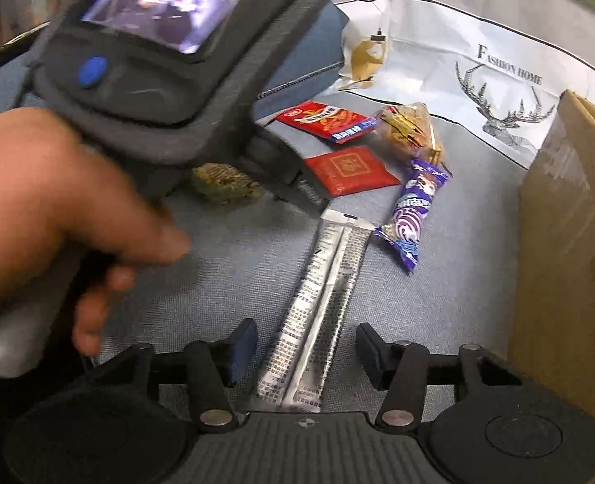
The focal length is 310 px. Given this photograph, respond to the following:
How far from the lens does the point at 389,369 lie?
8.6 centimetres

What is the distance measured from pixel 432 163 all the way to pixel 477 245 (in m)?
0.093

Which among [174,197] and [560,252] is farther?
[174,197]

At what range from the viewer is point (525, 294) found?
17.0 centimetres

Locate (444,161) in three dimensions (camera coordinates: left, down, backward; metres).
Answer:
(-0.153, -0.086, -0.289)

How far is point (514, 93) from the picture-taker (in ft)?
1.254

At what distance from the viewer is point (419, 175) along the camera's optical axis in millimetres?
236

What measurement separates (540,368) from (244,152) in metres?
0.182

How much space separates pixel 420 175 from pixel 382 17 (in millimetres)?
347

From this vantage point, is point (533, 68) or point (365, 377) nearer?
point (365, 377)

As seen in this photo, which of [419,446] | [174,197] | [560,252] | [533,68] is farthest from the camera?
[533,68]

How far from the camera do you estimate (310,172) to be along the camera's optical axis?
0.514 feet

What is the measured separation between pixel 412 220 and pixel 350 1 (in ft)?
1.376

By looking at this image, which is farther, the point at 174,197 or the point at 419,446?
the point at 174,197

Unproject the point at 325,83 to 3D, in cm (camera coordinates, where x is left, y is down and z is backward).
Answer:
(-4.3, -25.3, -44.5)

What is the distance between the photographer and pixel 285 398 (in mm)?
139

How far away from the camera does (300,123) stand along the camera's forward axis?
331 millimetres

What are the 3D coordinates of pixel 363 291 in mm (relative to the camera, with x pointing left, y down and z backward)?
(-41, 31, -188)

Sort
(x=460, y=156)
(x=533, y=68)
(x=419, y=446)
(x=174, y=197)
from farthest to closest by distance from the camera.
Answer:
(x=533, y=68)
(x=460, y=156)
(x=174, y=197)
(x=419, y=446)

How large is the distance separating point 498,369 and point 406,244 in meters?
0.132

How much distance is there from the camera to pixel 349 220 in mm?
220

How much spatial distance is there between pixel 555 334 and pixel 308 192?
15.2 centimetres

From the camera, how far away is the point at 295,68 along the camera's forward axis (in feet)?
1.180
